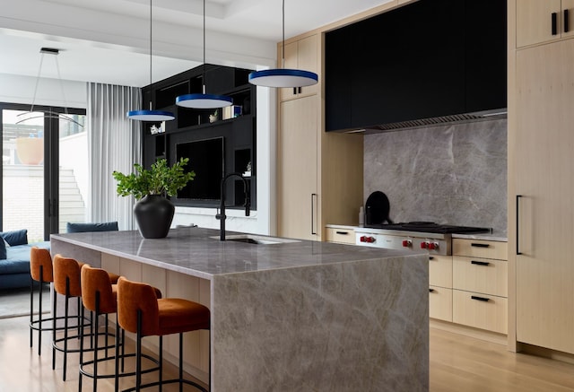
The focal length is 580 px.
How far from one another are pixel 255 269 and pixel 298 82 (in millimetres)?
1554

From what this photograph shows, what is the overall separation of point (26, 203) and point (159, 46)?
4273mm

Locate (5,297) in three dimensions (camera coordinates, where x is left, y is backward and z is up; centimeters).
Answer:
(315, -655, -114)

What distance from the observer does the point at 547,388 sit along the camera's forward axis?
353 cm

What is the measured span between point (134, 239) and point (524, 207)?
278cm

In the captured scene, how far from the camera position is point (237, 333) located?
8.23 feet

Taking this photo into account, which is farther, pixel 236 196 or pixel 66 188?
pixel 66 188

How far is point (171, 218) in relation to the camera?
168 inches

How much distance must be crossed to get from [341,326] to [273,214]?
383cm

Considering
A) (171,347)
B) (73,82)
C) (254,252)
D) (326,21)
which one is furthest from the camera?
(73,82)

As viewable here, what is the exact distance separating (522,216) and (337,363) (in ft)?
6.84

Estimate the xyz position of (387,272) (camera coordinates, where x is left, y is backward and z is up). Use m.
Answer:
(-0.52, -3.03, -0.40)

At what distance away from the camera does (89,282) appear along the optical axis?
3346mm

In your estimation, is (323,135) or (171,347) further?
(323,135)

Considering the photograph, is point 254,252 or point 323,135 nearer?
point 254,252

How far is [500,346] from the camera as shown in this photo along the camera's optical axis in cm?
445

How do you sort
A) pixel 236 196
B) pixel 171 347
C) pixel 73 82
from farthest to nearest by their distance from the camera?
pixel 73 82
pixel 236 196
pixel 171 347

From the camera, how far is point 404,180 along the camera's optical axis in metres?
5.89

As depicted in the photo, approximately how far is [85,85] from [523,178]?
717 centimetres

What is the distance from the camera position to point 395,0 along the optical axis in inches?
205

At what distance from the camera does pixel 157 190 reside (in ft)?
13.9

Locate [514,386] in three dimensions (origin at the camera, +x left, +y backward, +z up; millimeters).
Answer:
(-1390, -3568, -1162)

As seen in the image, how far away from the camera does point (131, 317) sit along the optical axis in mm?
2879
